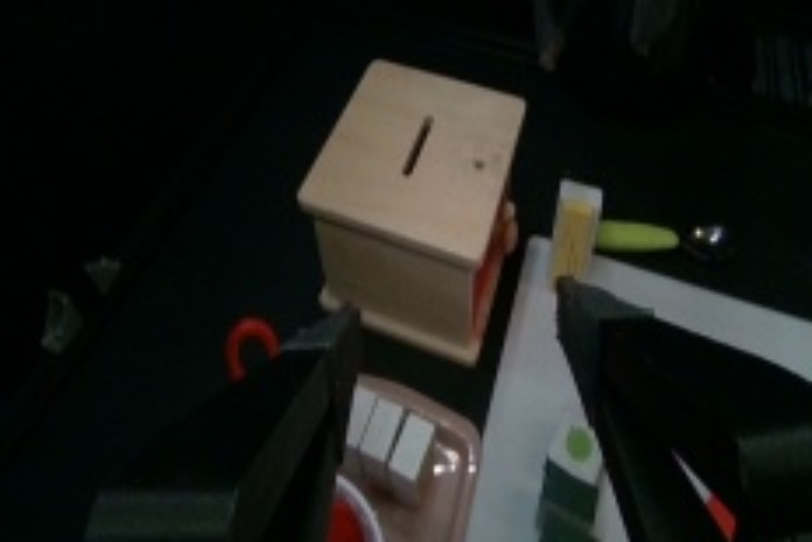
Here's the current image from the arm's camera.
The vector from the wooden box at x=414, y=204 to the knife at x=628, y=239 has a length of 215 millimetres.
In reality, the wooden box is 146 millimetres wide.
Looking at the knife and the wooden box, the one further back is the knife.
